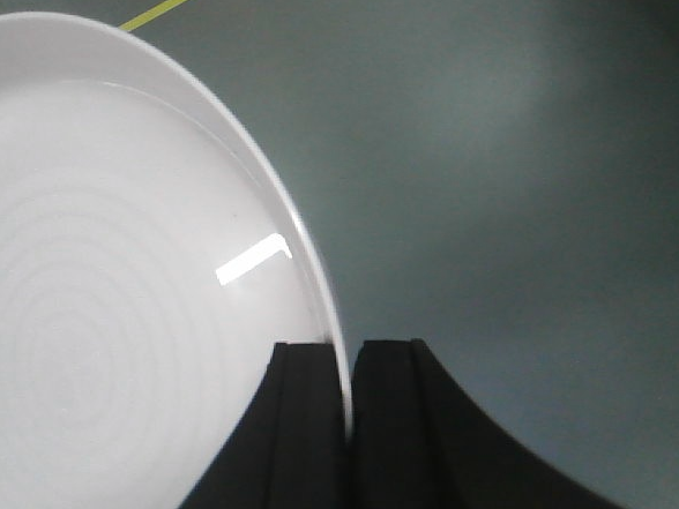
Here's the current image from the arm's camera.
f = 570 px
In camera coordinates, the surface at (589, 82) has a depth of 133.5 cm.
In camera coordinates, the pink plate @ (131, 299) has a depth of 16.4 cm.
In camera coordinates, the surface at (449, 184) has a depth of 132.4 cm.
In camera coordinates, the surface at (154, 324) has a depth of 16.2 cm.
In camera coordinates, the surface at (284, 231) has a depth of 14.2 cm.
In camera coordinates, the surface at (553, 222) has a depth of 105.9 cm.
